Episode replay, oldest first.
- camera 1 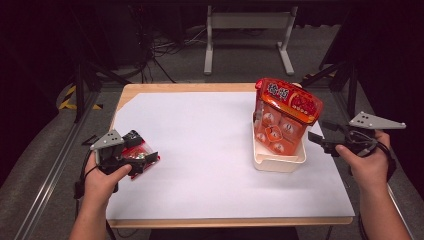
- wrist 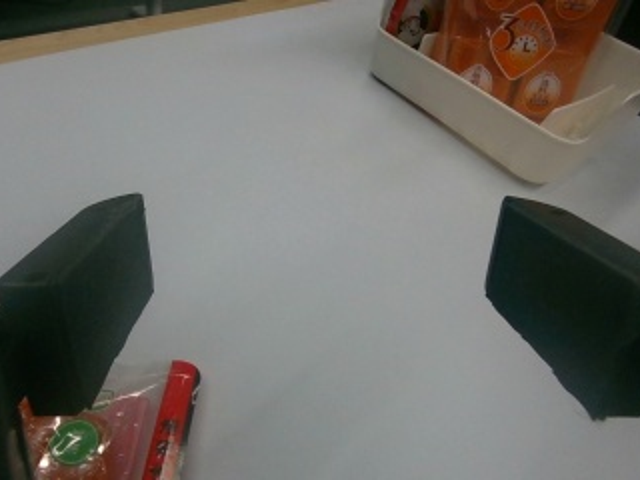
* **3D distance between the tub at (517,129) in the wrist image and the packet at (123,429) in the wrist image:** 35cm
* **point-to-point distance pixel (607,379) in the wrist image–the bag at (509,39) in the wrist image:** 39cm
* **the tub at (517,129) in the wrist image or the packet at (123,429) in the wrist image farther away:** The tub
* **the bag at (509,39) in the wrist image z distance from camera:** 39cm
